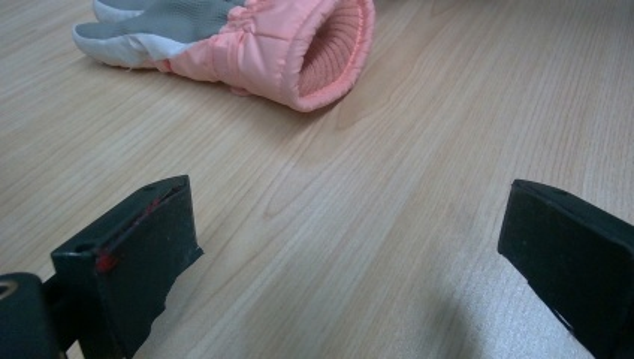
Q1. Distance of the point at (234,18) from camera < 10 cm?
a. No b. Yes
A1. a.

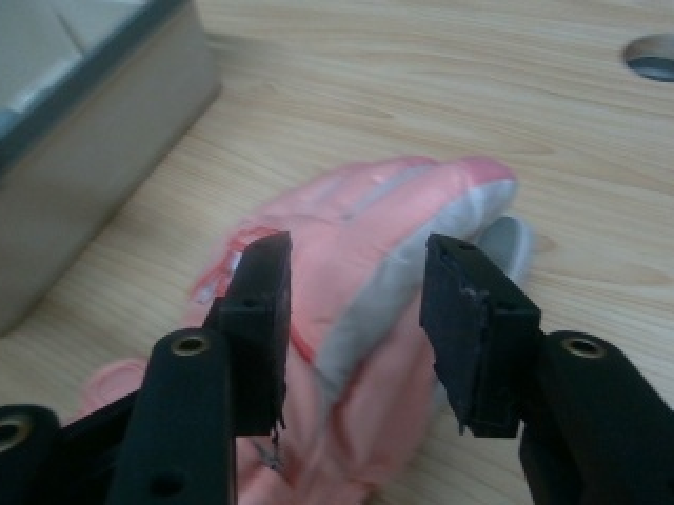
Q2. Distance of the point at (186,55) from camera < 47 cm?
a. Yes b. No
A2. a.

